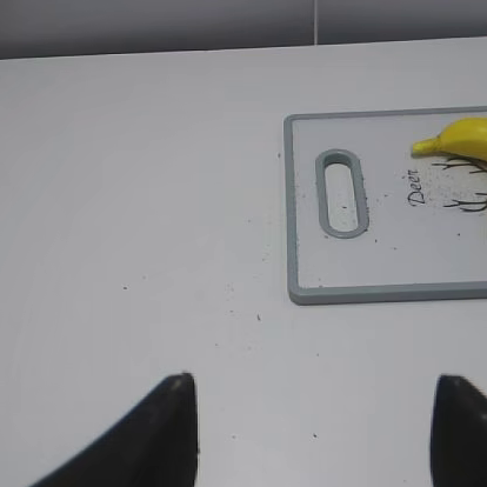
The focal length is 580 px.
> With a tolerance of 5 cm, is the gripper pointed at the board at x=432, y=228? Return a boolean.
False
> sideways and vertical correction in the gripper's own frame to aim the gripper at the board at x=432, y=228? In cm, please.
In the end effector's frame, pointing the fingers straight at the board at x=432, y=228 calls for a shift of 9.9 cm right and 6.1 cm down.
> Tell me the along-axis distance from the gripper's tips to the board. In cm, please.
Moving straight along its axis, the tool tip reaches the level of the board after 34.0 cm.
